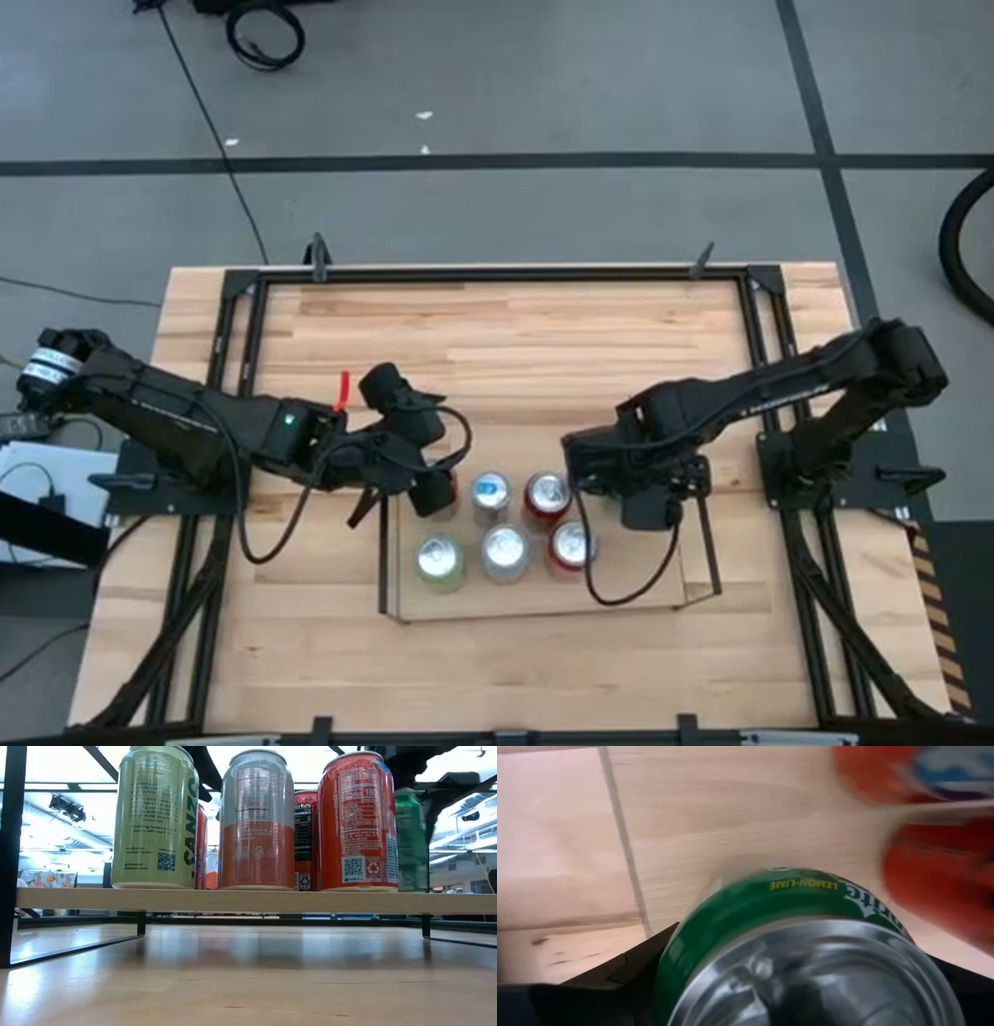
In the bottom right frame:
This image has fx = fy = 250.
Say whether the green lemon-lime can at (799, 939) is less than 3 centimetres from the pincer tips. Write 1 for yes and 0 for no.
0
